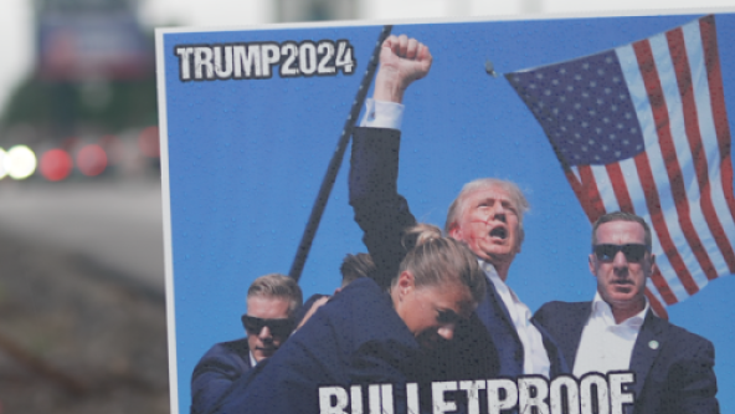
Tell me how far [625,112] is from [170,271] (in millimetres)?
1189

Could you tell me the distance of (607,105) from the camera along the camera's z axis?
9.19ft

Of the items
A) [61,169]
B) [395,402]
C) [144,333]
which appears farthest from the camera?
[61,169]

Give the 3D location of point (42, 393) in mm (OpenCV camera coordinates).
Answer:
(-2109, 1209, 7096)

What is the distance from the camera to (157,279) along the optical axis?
12839 mm

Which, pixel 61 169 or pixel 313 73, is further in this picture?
pixel 61 169

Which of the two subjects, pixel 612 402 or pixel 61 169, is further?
pixel 61 169

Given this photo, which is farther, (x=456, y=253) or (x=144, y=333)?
(x=144, y=333)

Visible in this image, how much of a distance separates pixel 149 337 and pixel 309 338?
665cm

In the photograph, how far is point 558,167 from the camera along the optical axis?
2781mm

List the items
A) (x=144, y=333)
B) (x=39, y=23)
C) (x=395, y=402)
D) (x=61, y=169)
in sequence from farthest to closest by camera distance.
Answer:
1. (x=39, y=23)
2. (x=61, y=169)
3. (x=144, y=333)
4. (x=395, y=402)

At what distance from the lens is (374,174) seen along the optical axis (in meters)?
2.72

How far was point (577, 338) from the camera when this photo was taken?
107 inches

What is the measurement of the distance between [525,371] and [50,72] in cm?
5974

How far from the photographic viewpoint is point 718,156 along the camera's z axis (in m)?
2.81

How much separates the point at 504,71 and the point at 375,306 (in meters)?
0.66

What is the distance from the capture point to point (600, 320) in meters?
2.73

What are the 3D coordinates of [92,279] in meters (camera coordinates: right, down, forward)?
(-3.36, 0.88, 13.45)

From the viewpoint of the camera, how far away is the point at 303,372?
8.77 ft

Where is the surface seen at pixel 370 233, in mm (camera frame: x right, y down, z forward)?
(7, 64, 2711)

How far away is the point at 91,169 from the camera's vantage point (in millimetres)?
50465

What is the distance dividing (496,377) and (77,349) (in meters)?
6.73

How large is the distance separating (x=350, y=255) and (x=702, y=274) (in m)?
0.87
